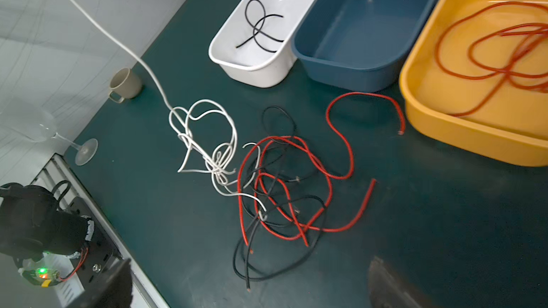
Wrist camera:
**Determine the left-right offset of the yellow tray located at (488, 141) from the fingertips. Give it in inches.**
8.8 inches right.

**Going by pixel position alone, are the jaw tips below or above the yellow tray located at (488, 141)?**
Below.

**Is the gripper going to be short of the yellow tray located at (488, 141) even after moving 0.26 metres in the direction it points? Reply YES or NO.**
NO.

